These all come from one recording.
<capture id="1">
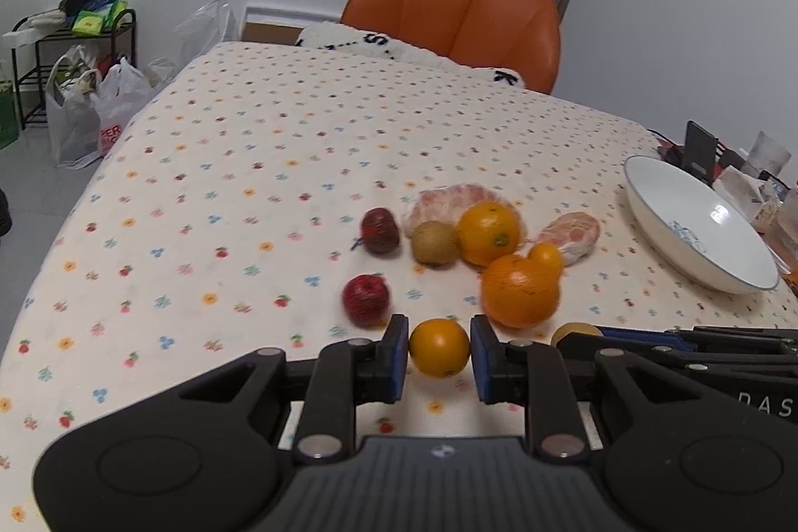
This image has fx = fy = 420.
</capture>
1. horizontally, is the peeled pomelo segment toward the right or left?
right
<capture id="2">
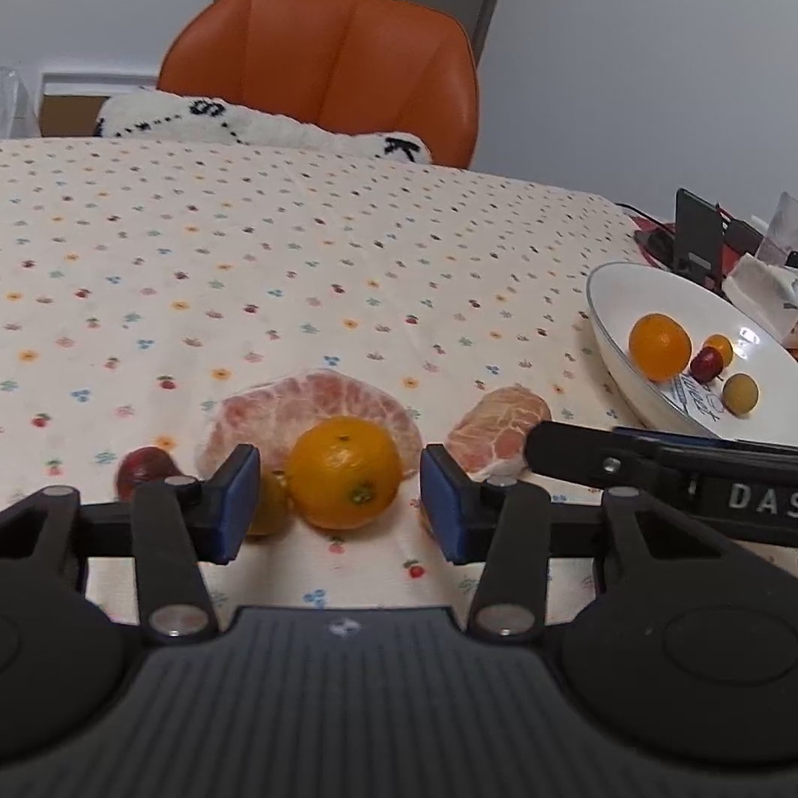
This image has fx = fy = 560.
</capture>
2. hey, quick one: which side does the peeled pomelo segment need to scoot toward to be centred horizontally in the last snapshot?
right
